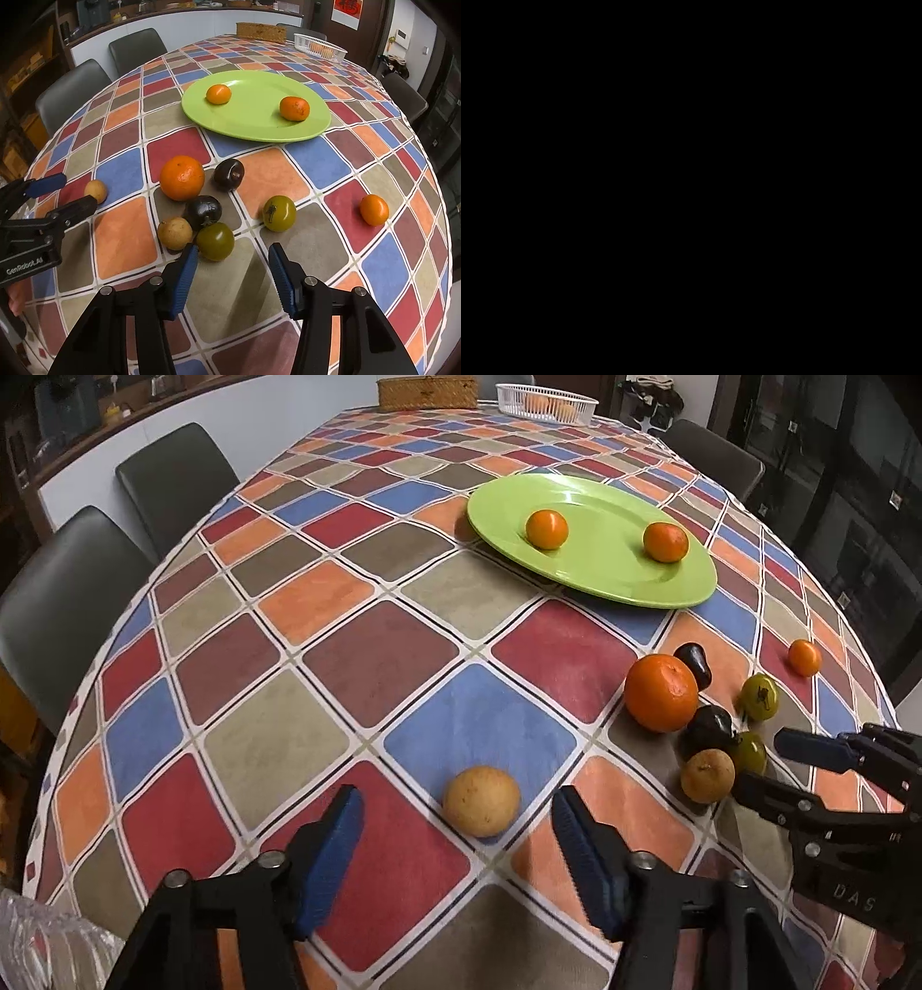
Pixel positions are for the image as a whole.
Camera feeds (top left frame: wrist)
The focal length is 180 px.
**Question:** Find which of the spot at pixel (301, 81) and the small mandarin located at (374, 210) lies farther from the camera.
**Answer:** The spot at pixel (301, 81) is more distant.

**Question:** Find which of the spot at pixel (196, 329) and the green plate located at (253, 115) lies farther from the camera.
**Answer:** The green plate located at (253, 115) is more distant.

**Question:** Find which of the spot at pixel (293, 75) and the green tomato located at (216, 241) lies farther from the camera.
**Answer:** The spot at pixel (293, 75) is more distant.

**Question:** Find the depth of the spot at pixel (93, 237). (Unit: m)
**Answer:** Around 0.136 m.

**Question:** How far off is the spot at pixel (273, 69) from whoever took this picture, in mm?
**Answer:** It's 345 mm away.

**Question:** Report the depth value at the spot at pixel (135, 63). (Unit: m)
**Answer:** About 0.673 m from the camera.

